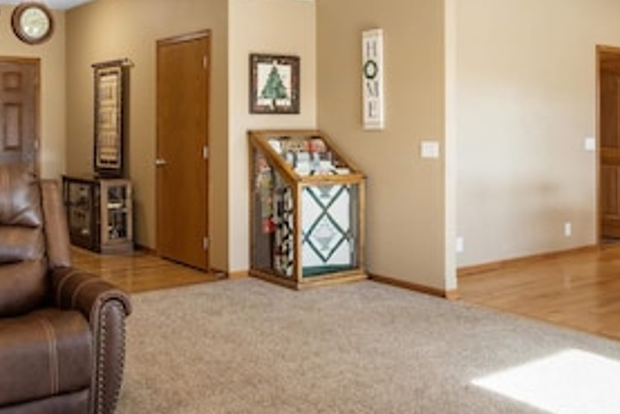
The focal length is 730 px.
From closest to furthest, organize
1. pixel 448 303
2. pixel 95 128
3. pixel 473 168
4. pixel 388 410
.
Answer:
pixel 388 410 < pixel 448 303 < pixel 473 168 < pixel 95 128

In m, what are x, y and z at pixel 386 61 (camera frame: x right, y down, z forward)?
(0.61, -1.18, 5.83)

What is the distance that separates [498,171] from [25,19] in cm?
514

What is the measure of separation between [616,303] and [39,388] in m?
4.08

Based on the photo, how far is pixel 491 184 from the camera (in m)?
6.62

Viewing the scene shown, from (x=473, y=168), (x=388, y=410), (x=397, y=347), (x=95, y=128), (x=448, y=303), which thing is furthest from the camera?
(x=95, y=128)

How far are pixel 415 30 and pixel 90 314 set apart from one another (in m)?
3.52

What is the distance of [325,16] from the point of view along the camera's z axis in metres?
6.37

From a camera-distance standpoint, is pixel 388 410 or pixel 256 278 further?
pixel 256 278

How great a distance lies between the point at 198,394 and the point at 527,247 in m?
4.28

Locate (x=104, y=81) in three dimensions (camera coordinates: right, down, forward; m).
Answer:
(-2.26, -1.38, 7.84)

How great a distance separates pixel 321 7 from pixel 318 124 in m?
1.04

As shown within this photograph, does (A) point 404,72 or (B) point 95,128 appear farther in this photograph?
(B) point 95,128

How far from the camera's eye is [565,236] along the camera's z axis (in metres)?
7.31

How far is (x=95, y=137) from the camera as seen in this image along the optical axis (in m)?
8.11

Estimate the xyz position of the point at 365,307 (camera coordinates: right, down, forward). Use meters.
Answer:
(0.39, 0.70, 5.27)

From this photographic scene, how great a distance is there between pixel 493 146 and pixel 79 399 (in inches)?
180

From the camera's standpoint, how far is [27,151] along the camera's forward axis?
330 inches

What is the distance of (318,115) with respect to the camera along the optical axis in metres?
6.57

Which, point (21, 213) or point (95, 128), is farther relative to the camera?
point (95, 128)

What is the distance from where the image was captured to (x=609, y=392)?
3657 millimetres

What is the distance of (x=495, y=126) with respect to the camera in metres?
6.61

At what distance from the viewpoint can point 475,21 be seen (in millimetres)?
6347
